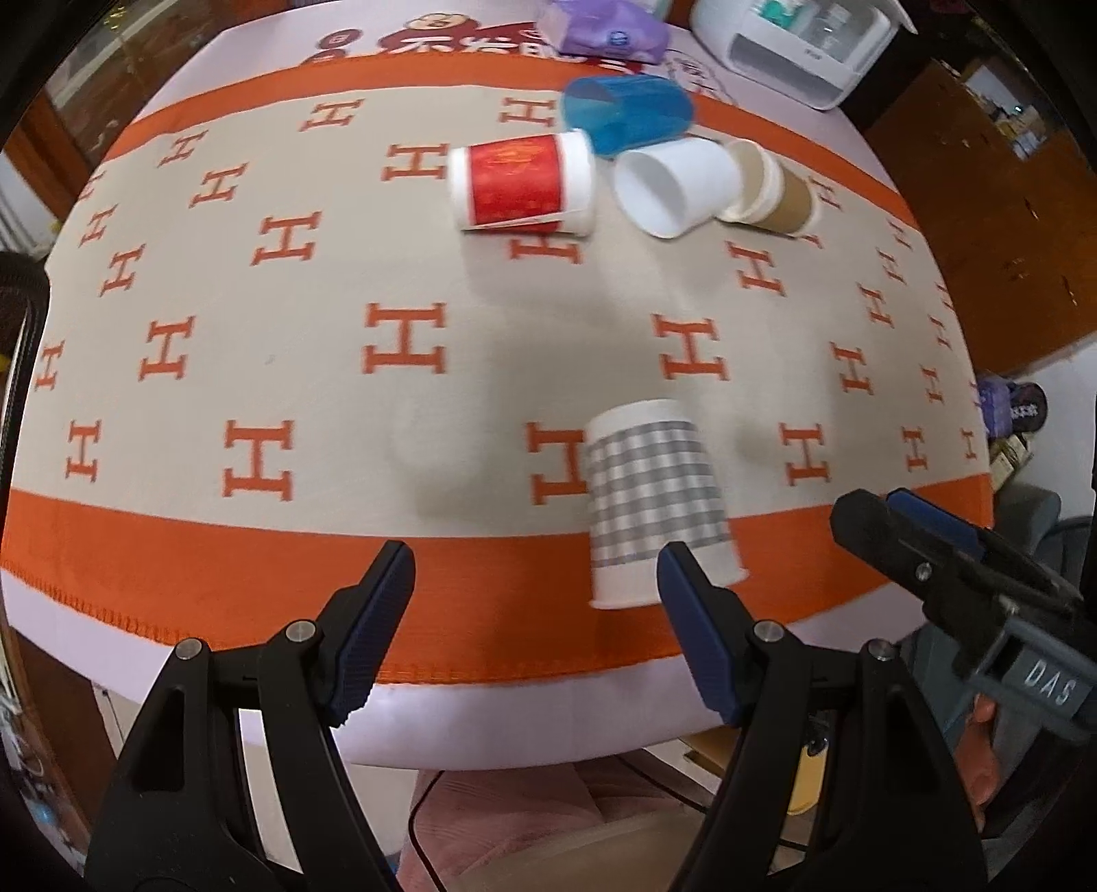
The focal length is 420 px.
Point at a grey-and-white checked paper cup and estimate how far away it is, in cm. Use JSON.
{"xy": [652, 500], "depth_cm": 17.2}
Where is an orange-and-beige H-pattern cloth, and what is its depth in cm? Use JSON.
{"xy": [273, 329], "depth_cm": 21.9}
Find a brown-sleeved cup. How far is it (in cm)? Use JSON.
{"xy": [775, 188], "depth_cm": 24.3}
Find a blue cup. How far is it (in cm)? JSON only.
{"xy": [628, 114], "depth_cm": 24.6}
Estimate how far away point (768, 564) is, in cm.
23.9
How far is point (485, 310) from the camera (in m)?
0.244
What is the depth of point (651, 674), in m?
0.213
